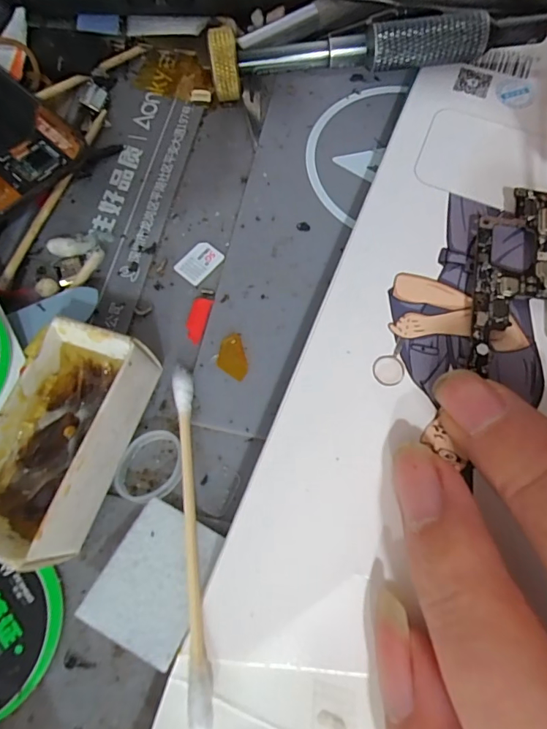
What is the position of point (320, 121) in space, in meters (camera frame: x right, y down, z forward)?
(0.015, -0.078, 0.133)

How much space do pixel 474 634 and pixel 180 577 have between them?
56 mm

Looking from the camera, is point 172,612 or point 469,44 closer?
point 172,612

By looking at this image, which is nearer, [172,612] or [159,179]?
[172,612]

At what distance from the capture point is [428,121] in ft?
0.410

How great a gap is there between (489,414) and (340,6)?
144mm

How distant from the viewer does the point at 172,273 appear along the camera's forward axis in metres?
0.117

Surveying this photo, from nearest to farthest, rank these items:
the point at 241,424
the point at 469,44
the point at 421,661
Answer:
the point at 421,661, the point at 241,424, the point at 469,44

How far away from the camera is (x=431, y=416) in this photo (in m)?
0.097

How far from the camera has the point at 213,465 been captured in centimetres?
10.0

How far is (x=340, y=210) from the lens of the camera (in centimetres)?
12.3

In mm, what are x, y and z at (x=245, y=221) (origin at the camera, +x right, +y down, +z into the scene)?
(-8, -42, 122)

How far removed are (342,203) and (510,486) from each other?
0.088m

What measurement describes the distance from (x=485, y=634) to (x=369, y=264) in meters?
0.082

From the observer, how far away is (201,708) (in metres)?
0.074

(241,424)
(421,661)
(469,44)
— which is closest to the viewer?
(421,661)

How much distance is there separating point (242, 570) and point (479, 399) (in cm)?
6.1

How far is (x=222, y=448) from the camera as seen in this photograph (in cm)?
10.2

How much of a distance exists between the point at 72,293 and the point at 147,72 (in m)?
0.089

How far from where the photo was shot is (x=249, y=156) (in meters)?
0.129

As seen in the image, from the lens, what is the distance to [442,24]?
0.123 m

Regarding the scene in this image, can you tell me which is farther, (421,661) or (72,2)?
(72,2)

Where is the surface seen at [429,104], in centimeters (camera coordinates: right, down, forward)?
(4.8, -8.0, 12.7)
